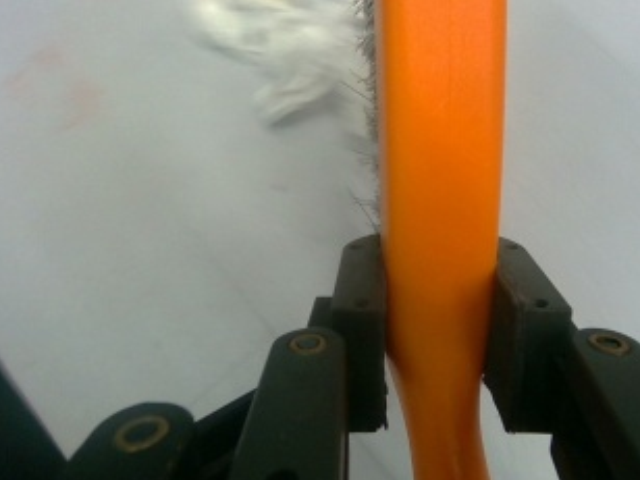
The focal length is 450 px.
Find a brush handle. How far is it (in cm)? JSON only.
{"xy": [441, 34], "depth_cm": 7.8}
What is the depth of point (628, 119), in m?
0.206
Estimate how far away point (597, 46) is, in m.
0.211
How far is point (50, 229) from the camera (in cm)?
21.9
